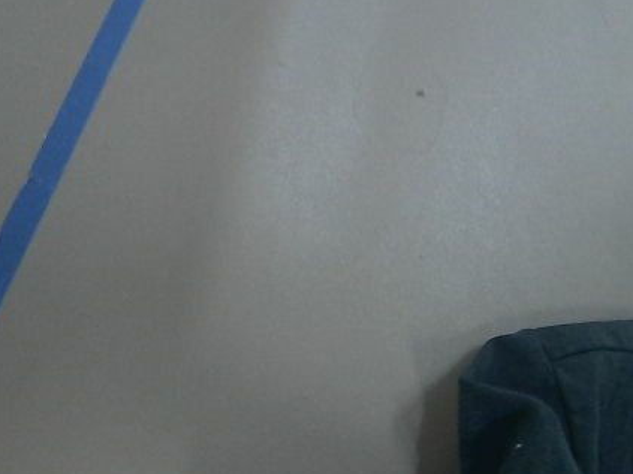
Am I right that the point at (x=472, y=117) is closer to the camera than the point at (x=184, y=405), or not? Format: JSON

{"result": false}

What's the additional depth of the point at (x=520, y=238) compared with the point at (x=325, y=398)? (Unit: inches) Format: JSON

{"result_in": 1.9}

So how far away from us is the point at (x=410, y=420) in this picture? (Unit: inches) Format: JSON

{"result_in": 9.6}

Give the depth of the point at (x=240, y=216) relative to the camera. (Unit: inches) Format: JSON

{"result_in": 9.7}

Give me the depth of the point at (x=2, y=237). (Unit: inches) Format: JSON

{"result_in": 8.5}

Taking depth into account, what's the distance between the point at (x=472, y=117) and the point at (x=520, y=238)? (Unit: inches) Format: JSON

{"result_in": 2.2}

